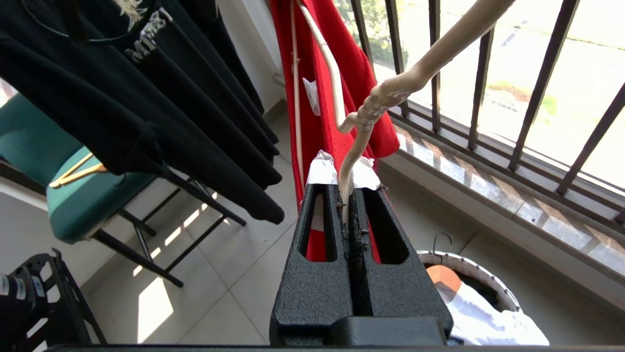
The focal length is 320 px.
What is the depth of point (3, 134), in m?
1.13
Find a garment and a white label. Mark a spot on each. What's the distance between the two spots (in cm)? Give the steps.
Garment: pixel (42, 71), depth ≈ 37.9 cm
White label: pixel (20, 295), depth ≈ 44.0 cm
Offset in the image plane ≈ 30.7 cm
Depth offset = 44.0 - 37.9 = 6.1 cm
Distance = √(offset in the image plane² + depth offset²) = √(30.7² + 6.1²) = 31.3 cm
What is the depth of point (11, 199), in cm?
134.9
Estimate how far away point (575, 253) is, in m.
0.79
